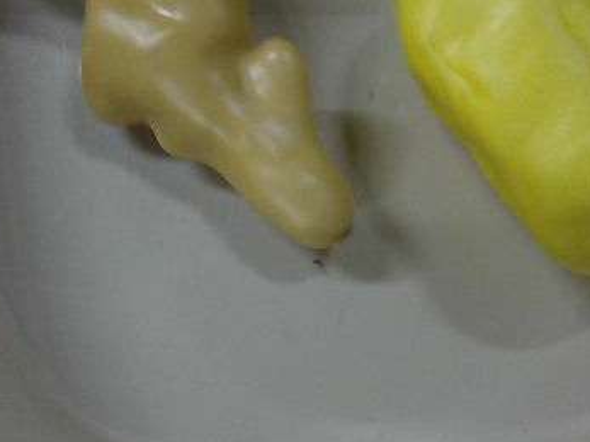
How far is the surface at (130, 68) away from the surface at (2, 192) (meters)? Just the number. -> 0.056
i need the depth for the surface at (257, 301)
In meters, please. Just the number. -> 0.207
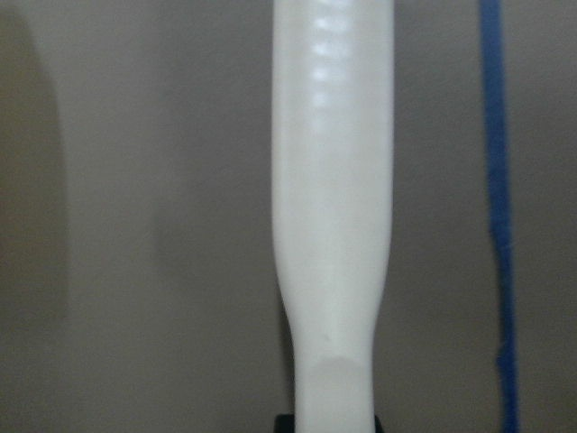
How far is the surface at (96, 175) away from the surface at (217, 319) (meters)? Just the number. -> 0.107
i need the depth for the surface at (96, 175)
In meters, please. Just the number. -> 0.238
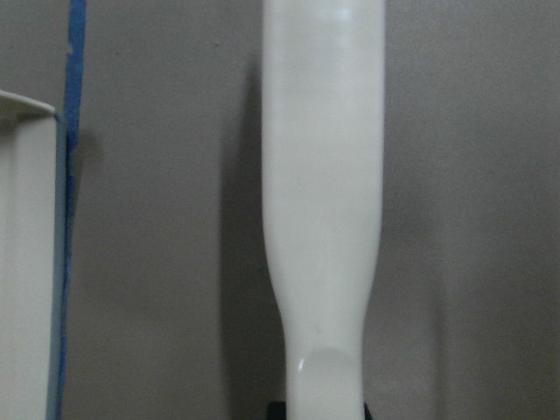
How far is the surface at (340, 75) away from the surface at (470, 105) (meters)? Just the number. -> 0.131
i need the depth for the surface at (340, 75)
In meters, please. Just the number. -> 0.123
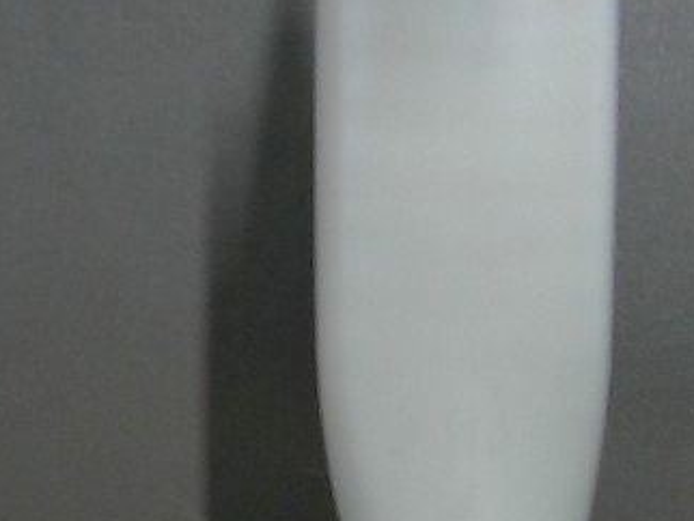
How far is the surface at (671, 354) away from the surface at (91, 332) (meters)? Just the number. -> 0.127
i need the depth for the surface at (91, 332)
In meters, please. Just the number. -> 0.222
